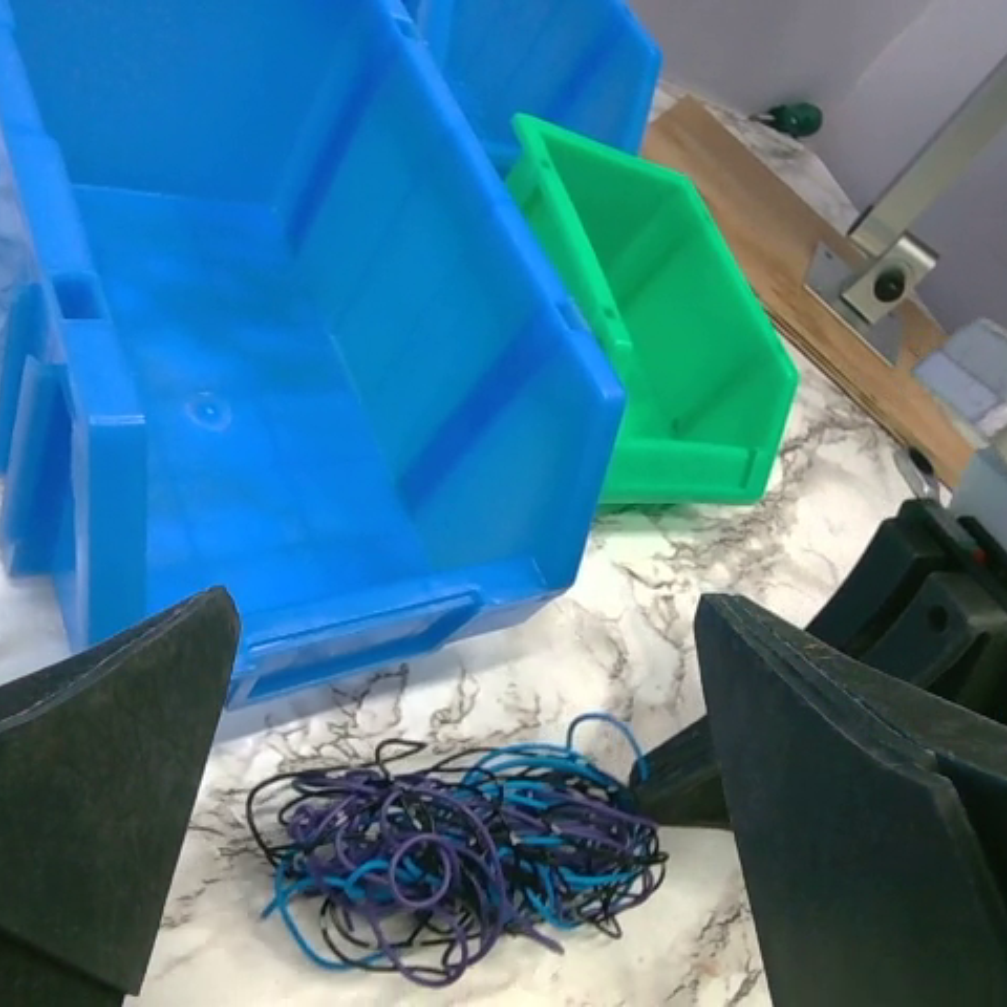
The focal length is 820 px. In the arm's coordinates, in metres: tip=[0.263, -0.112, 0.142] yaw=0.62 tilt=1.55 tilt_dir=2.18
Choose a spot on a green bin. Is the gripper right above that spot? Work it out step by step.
Green bin: at (632, 240)
Where the gripper would land: (259, 818)
Offset right in the image: about 0.139 m
Offset up in the image: about 0.333 m
Image right, in the arm's axes = (cos(yaw), sin(yaw)) = (cos(0.62), sin(0.62)) = (0.814, 0.581)
Image up, in the arm's axes = (-sin(yaw), cos(yaw)) = (-0.581, 0.814)
Move = offset right * image right + offset up * image up = 0.139 * (0.814, 0.581) + 0.333 * (-0.581, 0.814) = (-0.080, 0.352) m
New position = tip + move = (0.263, -0.112) + (-0.080, 0.352) = (0.183, 0.240) m
Length of the move = sqrt((-0.080)^2 + 0.352^2) = 0.361 m
Lined up (within 0.02 m)? 0.361 >= 0.02, so no
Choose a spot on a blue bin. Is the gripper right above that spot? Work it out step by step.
Blue bin: at (301, 372)
Where the gripper would land: (259, 818)
Offset right in the image: about -0.018 m (measured in the arm's xy plane; from this camera angle, the point appears right of the landing spot)
Offset up in the image: about 0.171 m
Image right, in the arm's axes = (cos(yaw), sin(yaw)) = (cos(0.62), sin(0.62)) = (0.814, 0.581)
Image up, in the arm's axes = (-sin(yaw), cos(yaw)) = (-0.581, 0.814)
Move = offset right * image right + offset up * image up = -0.018 * (0.814, 0.581) + 0.171 * (-0.581, 0.814) = (-0.114, 0.129) m
New position = tip + move = (0.263, -0.112) + (-0.114, 0.129) = (0.149, 0.017) m
Length of the move = sqrt((-0.114)^2 + 0.129^2) = 0.172 m
Lined up (within 0.02 m)? 0.172 >= 0.02, so no
